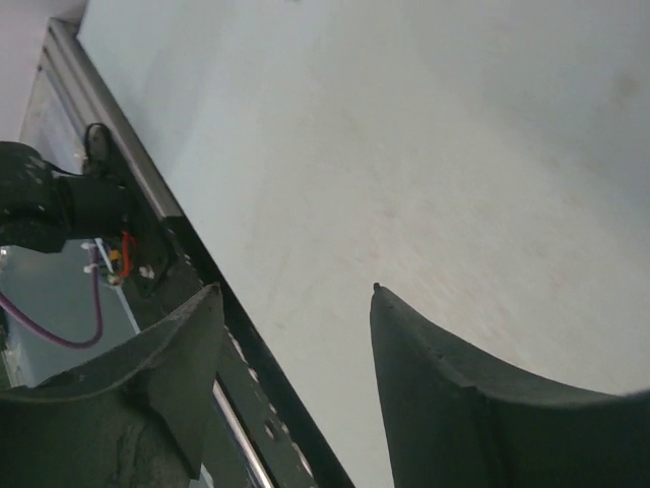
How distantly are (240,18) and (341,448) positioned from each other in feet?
1.082

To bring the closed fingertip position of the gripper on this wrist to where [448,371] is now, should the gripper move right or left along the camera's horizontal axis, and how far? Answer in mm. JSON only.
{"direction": "right", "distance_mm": 32}

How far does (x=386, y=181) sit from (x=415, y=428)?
0.635 ft

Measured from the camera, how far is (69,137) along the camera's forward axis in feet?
1.765

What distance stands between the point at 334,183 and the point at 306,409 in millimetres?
166

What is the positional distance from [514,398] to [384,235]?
21.2cm

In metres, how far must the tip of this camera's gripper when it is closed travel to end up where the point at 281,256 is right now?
0.179

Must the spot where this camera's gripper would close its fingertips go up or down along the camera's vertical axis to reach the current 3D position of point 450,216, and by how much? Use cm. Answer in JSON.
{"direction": "up", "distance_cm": 3.2}

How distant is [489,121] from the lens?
230 mm

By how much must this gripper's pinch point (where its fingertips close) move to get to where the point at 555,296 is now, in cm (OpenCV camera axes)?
(12.1, 0.8, 6.7)

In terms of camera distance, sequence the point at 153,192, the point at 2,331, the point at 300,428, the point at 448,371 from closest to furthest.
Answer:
the point at 448,371
the point at 300,428
the point at 153,192
the point at 2,331

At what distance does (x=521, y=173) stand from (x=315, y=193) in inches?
5.21

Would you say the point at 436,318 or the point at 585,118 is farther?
the point at 436,318

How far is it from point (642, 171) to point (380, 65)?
14.8 cm

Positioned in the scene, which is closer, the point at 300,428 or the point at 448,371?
the point at 448,371

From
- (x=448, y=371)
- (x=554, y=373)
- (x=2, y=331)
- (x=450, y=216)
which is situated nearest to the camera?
(x=448, y=371)

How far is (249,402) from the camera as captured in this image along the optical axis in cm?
35.6

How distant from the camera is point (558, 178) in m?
0.213

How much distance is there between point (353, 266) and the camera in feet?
0.942

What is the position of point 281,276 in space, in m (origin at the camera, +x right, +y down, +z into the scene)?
(-0.033, 0.024, 0.327)

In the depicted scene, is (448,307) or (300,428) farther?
(300,428)

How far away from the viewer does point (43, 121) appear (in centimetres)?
59.0

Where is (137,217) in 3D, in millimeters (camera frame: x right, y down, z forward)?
(-190, -27, 433)

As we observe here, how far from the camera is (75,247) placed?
548mm

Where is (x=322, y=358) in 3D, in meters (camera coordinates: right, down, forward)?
(-0.002, 0.080, 0.307)

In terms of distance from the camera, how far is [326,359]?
1.003ft

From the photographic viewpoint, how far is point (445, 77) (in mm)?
243
